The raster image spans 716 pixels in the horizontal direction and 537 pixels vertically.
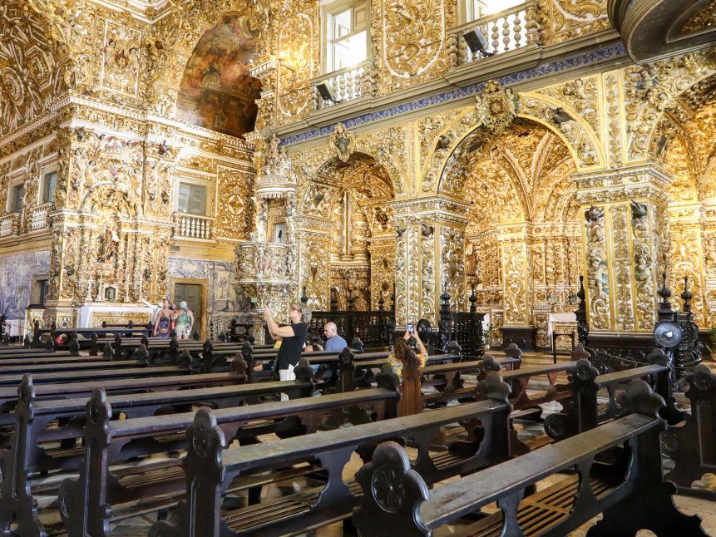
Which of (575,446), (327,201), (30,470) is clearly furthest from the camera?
(327,201)

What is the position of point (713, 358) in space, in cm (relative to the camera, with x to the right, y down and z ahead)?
(660, 164, 1166)

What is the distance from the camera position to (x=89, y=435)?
9.89 ft

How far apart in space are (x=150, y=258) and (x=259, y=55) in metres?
6.75

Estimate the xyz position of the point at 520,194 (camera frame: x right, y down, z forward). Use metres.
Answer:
(4.36, -2.07, 16.24)

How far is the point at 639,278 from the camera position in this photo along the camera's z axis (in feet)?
30.0

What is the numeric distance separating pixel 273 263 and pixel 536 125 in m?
6.29

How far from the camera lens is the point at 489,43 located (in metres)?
10.7

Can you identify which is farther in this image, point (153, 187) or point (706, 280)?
point (153, 187)

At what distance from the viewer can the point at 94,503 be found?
2.99m

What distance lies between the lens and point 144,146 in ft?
57.4

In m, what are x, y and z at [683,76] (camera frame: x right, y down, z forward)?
(4.73, -2.83, 8.76)

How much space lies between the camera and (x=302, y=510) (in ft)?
9.88

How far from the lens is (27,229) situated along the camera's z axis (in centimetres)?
1761

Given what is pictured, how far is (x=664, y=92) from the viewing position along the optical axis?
8939mm

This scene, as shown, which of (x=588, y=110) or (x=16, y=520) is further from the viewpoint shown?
(x=588, y=110)

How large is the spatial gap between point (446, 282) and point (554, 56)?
4453mm

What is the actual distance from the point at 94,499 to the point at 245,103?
62.9ft

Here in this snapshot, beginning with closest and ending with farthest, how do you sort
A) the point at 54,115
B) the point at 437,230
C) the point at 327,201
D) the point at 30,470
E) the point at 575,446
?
the point at 575,446, the point at 30,470, the point at 437,230, the point at 327,201, the point at 54,115

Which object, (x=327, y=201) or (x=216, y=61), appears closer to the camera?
(x=327, y=201)

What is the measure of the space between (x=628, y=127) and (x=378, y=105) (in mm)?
4852

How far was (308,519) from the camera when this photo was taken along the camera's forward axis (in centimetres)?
293

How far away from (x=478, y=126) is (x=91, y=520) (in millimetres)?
9453
